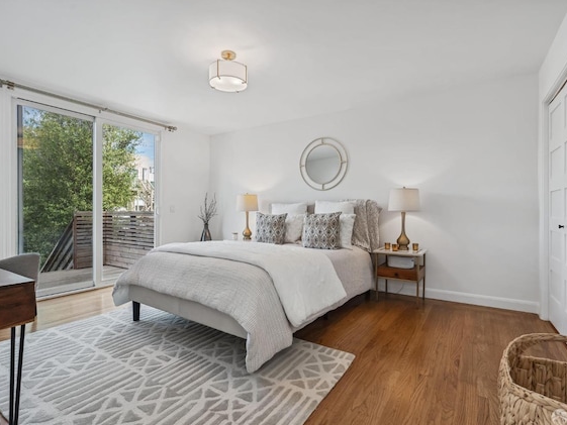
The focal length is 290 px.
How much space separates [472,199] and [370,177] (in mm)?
1228

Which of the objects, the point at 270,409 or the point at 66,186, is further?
the point at 66,186

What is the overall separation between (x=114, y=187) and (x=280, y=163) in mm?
2461

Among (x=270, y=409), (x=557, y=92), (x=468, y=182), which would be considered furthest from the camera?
(x=468, y=182)

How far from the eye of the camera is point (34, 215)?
3.64 meters

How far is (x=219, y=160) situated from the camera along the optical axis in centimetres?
567

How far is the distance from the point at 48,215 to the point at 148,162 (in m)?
1.57

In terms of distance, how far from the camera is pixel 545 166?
2.73m

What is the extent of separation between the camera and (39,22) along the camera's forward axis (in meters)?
2.32

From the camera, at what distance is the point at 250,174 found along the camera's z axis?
17.1 feet

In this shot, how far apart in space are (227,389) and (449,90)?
3.75 m

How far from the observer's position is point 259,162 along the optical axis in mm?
5065

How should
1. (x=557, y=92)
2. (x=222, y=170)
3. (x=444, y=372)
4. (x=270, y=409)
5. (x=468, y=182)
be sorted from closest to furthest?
1. (x=270, y=409)
2. (x=444, y=372)
3. (x=557, y=92)
4. (x=468, y=182)
5. (x=222, y=170)

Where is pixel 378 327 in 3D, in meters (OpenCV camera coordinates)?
(0.88, 1.06, 2.65)

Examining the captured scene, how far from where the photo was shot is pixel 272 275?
2.10 m

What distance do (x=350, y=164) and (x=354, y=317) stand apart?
82.5 inches

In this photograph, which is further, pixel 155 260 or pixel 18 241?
pixel 18 241

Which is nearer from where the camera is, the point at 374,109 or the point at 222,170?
the point at 374,109

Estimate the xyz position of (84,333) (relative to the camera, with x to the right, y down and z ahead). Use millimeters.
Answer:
(-1680, 1028, 2567)

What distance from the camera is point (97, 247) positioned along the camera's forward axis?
4083mm

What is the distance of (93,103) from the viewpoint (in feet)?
13.2

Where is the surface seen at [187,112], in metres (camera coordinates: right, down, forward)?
(-1.41, -1.48, 4.40)

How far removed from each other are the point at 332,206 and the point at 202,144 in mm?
3104
